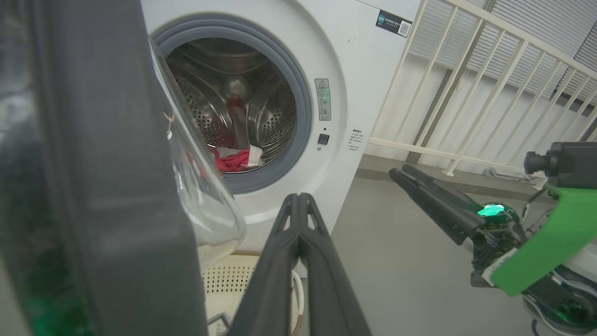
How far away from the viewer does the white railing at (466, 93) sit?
55.3 inches.

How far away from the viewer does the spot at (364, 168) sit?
59.3 inches.

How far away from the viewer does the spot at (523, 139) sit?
60.6 inches.

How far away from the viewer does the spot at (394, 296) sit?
29.8 inches.

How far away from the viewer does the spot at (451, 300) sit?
31.0 inches.

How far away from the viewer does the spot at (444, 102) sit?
57.7 inches.

